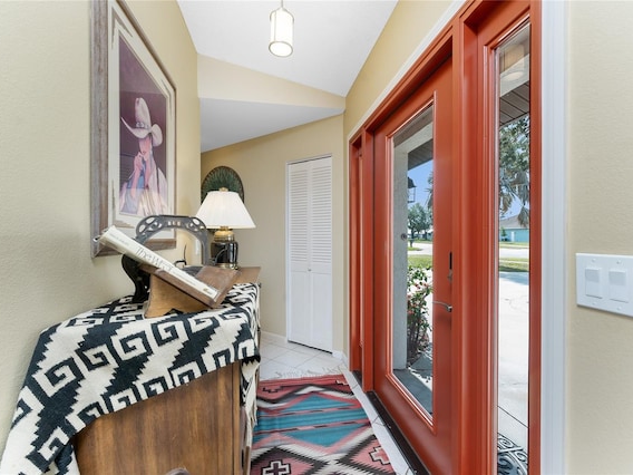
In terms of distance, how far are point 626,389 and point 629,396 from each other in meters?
0.01

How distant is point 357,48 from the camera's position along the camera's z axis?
2052 millimetres

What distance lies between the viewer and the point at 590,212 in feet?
2.09

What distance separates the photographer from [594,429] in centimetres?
63

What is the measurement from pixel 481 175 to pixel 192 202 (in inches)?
74.2

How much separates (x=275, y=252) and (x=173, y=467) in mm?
2700

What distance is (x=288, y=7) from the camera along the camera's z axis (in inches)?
69.2

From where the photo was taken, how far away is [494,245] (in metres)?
1.04

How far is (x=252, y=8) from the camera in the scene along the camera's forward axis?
1.80 meters

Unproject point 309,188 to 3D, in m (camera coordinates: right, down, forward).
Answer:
(-0.08, -0.53, 3.13)

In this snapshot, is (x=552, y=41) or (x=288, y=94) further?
(x=288, y=94)

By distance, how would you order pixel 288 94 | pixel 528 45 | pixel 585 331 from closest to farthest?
pixel 585 331 < pixel 528 45 < pixel 288 94

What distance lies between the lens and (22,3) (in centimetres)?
68

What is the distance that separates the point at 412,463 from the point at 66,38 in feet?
7.31

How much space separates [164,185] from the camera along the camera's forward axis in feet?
5.04

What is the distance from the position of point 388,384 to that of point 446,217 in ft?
4.25

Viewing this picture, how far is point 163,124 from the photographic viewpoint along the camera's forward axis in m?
1.52

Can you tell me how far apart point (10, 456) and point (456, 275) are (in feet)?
4.39

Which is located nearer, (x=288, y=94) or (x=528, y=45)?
(x=528, y=45)

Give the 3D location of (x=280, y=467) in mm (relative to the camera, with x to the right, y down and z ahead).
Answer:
(-192, 1227, 1531)

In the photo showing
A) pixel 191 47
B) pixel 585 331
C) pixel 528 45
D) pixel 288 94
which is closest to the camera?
pixel 585 331

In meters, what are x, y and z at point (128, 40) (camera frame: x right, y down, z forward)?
(-0.74, -0.77, 1.14)

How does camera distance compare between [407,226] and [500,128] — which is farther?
[407,226]
